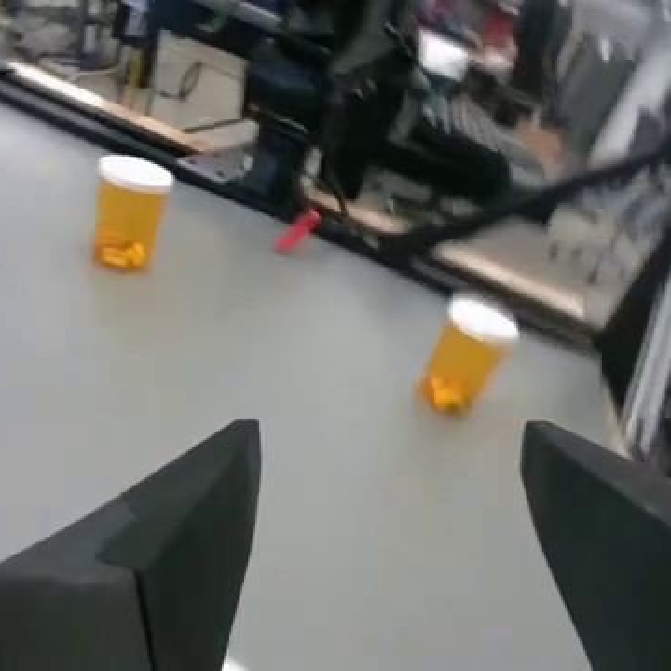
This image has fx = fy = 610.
[INFO] sideways move to the white cap near (133, 174): left by 0.141 m
[INFO] the white cap near (133, 174) axial distance ahead of gripper: 0.295 m
[INFO] the white cap near (133, 174) vertical misalignment, end effector frame: up by 0.025 m
